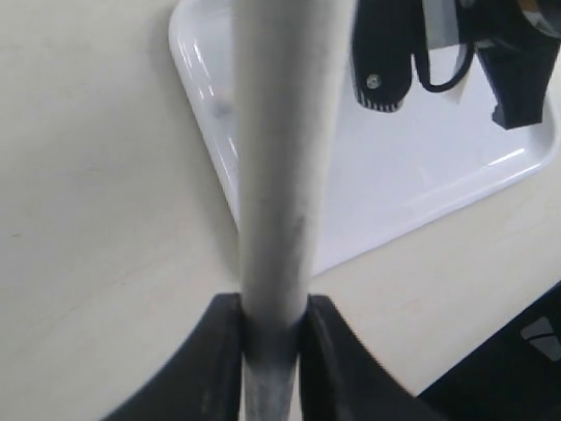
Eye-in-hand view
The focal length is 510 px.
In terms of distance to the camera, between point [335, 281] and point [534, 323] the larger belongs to point [534, 323].
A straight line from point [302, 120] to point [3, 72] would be 0.29 m long.
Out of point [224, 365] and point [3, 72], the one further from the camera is point [3, 72].
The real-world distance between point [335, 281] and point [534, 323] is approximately 0.33 m.
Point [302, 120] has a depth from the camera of 0.06 m.
